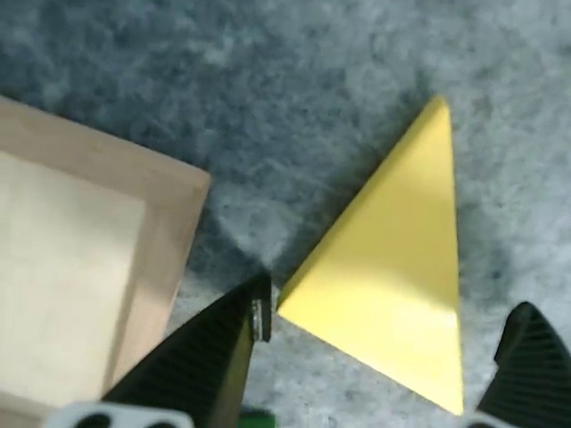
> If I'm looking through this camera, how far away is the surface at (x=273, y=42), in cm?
8.9 centimeters
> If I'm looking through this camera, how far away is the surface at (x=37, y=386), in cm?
13.4 centimeters
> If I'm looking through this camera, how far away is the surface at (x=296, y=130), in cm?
9.7 centimeters
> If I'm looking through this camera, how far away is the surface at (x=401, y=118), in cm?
9.5 centimeters
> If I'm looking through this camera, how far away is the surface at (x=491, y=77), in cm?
9.1 centimeters
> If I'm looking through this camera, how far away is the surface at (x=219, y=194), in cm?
10.5 centimeters
